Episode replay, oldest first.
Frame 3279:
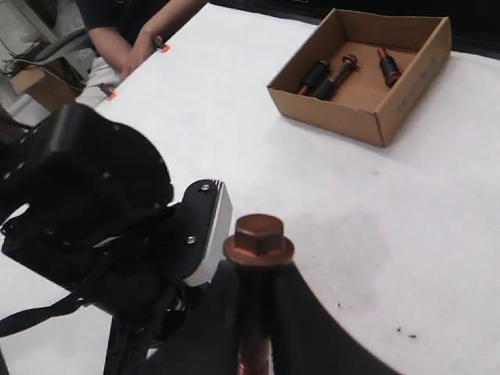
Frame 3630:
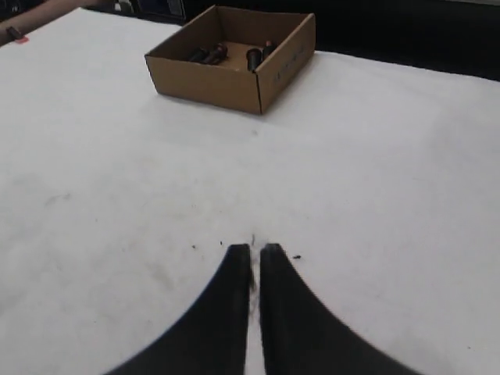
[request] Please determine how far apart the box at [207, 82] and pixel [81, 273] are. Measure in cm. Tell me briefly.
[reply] 22.3 cm or so.
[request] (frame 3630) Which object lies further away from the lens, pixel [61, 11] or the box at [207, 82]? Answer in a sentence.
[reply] I think pixel [61, 11].
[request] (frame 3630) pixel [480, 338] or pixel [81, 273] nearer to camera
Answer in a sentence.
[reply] I'd say pixel [480, 338].
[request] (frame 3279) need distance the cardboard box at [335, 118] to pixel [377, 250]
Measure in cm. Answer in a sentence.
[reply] That's roughly 14.2 cm.
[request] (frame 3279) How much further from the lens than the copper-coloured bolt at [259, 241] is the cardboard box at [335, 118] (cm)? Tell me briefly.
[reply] By about 30.3 cm.
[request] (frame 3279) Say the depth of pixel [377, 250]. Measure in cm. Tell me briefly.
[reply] Roughly 33.7 cm from the viewpoint.
